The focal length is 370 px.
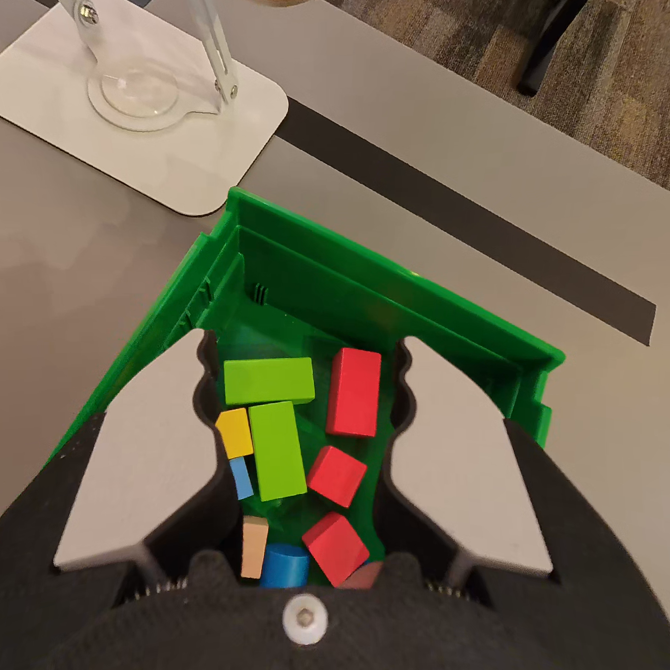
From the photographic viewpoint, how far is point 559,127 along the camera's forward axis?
5.039ft

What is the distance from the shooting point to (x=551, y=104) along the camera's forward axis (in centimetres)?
156.5

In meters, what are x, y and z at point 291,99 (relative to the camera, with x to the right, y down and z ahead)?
(-0.045, -0.222, 0.372)

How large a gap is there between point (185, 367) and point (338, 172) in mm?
304

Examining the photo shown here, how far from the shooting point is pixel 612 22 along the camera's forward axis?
5.972ft

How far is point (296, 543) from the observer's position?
0.797 feet

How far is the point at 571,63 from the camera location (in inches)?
65.81

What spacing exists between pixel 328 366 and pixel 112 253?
191 millimetres

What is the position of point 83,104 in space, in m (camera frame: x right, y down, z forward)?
(-0.217, -0.194, 0.315)

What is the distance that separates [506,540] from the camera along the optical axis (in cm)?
6.4

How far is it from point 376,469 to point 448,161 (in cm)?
30.4

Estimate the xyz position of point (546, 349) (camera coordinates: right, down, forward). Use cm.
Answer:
(11.7, 1.0, 22.1)

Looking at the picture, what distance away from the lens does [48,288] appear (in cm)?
26.2

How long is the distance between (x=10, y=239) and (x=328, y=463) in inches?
11.43

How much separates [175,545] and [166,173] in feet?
1.072

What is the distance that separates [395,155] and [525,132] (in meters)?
0.154

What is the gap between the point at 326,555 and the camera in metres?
0.218

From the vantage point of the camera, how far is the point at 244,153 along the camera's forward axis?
1.105 feet
